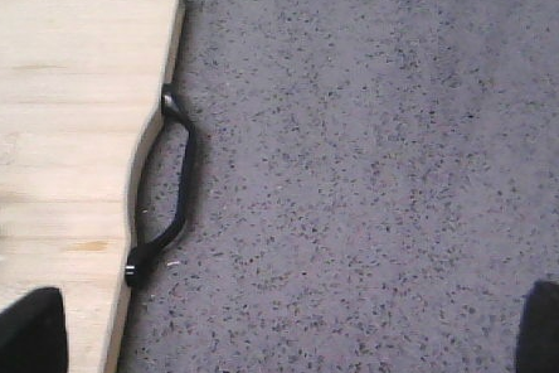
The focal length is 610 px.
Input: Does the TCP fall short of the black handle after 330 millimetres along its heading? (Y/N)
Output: N
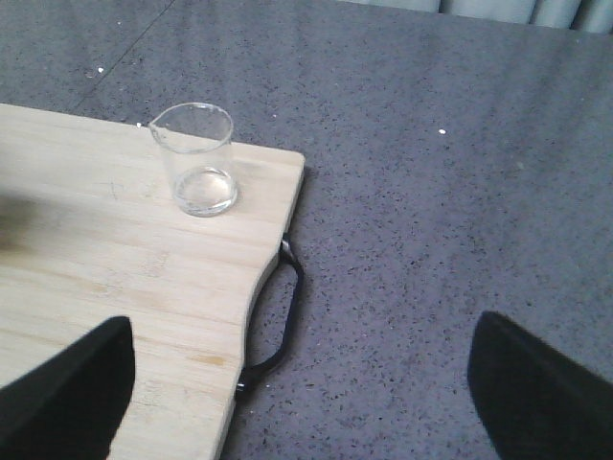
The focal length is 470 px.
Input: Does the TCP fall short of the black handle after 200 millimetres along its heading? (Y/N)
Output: N
